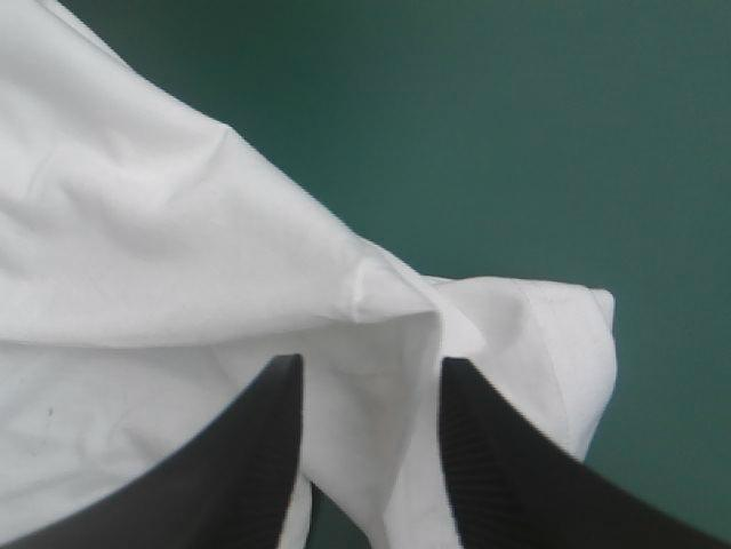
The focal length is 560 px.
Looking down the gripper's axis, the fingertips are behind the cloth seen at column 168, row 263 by 7.3 centimeters.
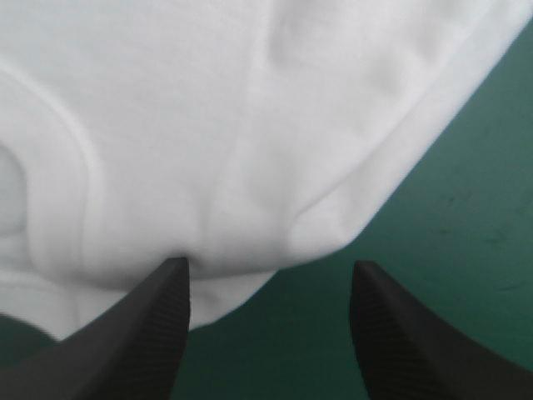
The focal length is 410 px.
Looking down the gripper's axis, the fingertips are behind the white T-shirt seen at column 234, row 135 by 3.1 centimeters.
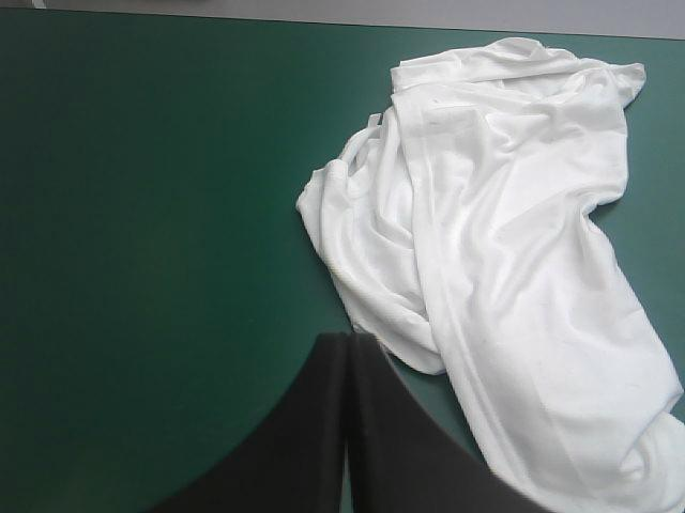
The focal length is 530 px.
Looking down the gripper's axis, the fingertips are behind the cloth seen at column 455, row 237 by 34.6 centimeters.
